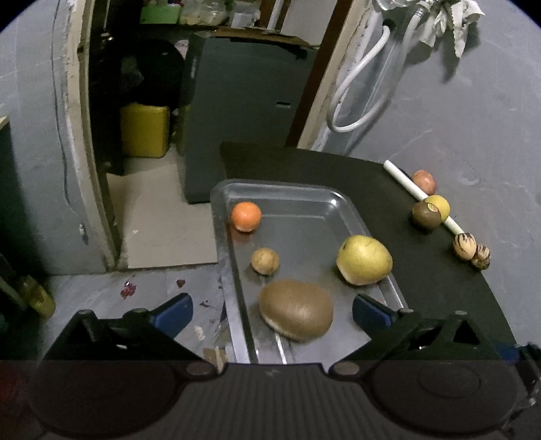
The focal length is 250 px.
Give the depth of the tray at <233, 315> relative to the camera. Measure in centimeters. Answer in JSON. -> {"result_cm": 20.0}
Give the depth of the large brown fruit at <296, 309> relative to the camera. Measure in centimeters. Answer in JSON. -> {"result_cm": 19.2}
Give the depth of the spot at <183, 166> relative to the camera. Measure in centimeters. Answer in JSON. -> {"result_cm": 117.0}
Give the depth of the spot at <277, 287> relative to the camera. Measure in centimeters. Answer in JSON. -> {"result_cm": 20.5}
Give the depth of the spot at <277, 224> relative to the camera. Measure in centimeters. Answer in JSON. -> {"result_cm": 30.8}
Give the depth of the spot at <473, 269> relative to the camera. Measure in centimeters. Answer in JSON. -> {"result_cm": 39.1}
